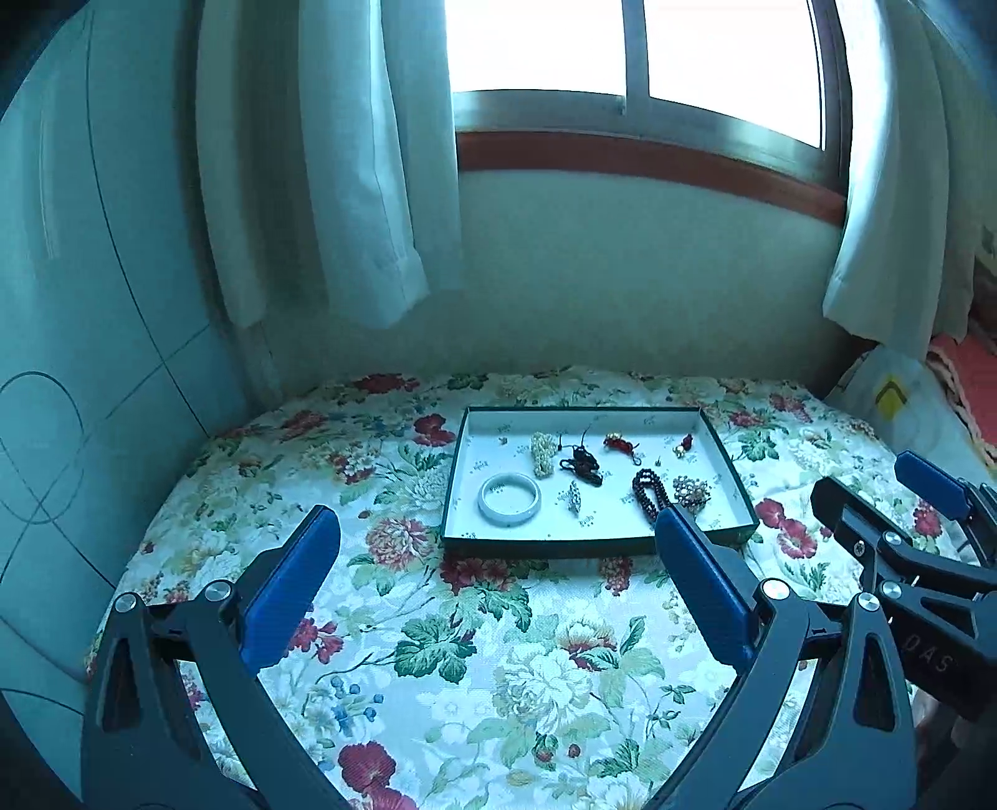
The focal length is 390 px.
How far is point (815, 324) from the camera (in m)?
0.636
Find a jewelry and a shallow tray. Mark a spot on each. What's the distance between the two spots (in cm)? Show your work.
Jewelry: at (503, 518), depth ≈ 39.1 cm
Shallow tray: at (610, 524), depth ≈ 38.3 cm
Difference in the image plane ≈ 11.4 cm
Depth difference = 39.1 - 38.3 = 0.8 cm
Total distance = √(difference in the image plane² + depth difference²) = √(11.4² + 0.8²) = 11.4 cm
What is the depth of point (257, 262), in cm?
50.8
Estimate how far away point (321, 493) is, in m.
0.431
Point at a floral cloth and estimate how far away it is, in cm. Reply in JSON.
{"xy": [430, 679], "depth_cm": 25.4}
